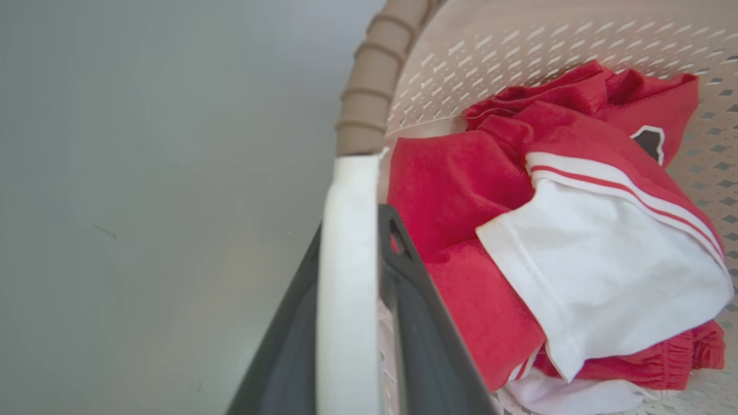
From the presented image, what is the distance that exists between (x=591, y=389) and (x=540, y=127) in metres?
0.151

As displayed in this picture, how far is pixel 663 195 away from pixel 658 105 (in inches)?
2.73

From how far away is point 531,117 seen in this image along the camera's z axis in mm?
194

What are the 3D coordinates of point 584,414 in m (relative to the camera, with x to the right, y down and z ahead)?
(0.118, 0.113, 0.178)

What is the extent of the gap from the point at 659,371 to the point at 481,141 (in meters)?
0.157

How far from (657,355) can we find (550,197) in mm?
106

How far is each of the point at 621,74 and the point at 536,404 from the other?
8.21 inches

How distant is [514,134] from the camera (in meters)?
0.194

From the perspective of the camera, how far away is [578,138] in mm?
182

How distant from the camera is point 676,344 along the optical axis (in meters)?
0.173

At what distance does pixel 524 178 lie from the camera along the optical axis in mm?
181

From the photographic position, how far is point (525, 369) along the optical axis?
0.176 metres

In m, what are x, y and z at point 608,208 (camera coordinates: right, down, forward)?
(0.127, 0.001, 0.174)

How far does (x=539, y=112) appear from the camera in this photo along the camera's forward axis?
19.2cm

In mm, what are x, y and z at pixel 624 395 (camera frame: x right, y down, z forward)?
(141, 104, 180)

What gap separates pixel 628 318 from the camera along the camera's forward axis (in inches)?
6.71

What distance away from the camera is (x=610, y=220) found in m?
0.174

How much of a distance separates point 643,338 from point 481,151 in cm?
12.9
